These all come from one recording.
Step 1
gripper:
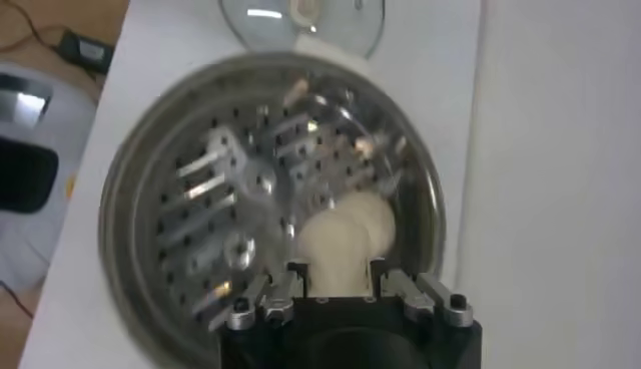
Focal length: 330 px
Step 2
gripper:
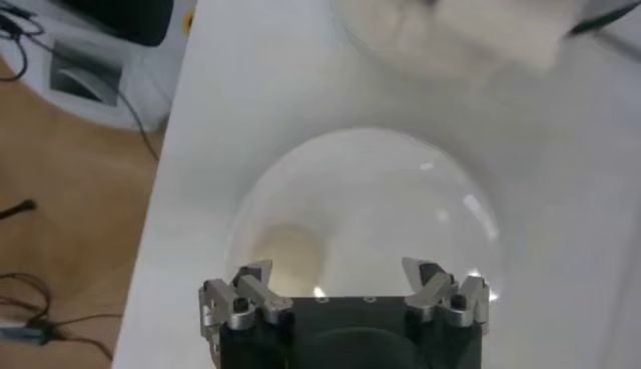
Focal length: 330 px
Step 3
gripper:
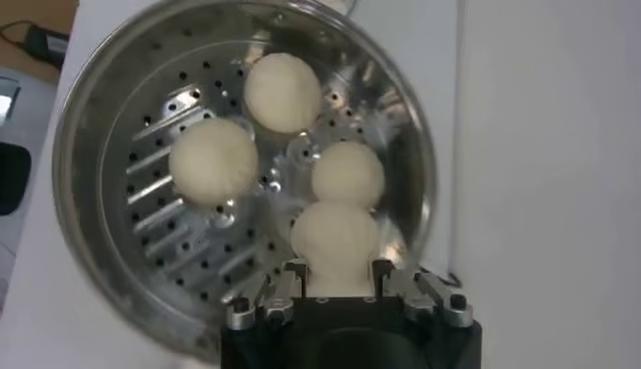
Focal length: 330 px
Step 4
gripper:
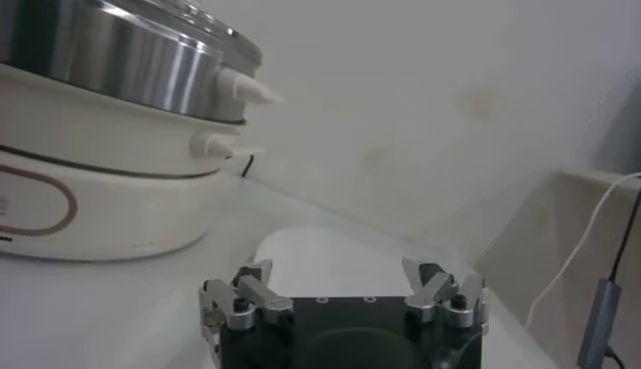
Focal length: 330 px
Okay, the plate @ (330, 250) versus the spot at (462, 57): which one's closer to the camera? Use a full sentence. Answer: Between the plate @ (330, 250) and the spot at (462, 57), the one that comes first in depth is the plate @ (330, 250).
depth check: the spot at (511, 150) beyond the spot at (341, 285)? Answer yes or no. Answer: yes
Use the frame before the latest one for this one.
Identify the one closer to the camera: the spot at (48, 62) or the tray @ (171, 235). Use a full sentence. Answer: Between the spot at (48, 62) and the tray @ (171, 235), the lens is nearest to the tray @ (171, 235).
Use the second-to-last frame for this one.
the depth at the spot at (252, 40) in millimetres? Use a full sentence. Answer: Looking through the camera, the spot at (252, 40) is about 328 millimetres away.
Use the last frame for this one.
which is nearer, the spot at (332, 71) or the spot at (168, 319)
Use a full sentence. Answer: Comparing how far the spot at (332, 71) and the spot at (168, 319) are from the camera, the nearer is the spot at (168, 319).
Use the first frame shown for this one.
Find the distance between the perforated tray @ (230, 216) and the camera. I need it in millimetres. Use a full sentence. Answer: By my estimate, the perforated tray @ (230, 216) is 334 millimetres from the camera.
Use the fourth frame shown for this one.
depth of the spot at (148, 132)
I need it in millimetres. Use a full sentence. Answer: In camera coordinates, the spot at (148, 132) has a depth of 259 millimetres.
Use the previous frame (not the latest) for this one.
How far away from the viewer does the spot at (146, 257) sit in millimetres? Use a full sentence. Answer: The z-distance from the camera to the spot at (146, 257) is 283 millimetres.
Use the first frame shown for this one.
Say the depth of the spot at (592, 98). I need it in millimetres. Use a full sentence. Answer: The camera is separated from the spot at (592, 98) by 542 millimetres.
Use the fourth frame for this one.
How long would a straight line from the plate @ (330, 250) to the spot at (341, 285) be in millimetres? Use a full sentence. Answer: distance from the plate @ (330, 250) to the spot at (341, 285) is roughly 81 millimetres
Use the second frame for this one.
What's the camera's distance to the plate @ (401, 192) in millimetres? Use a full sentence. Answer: The plate @ (401, 192) is at a depth of 378 millimetres.
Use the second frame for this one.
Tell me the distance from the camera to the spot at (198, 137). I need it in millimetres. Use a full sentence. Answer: By my estimate, the spot at (198, 137) is 363 millimetres from the camera.
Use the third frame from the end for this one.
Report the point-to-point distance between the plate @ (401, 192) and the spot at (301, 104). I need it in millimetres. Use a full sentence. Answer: The 3D distance between the plate @ (401, 192) and the spot at (301, 104) comes to 151 millimetres.
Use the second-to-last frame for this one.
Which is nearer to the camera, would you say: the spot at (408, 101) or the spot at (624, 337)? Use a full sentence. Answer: From the camera's viewpoint, the closer of the spot at (408, 101) and the spot at (624, 337) is the spot at (408, 101).
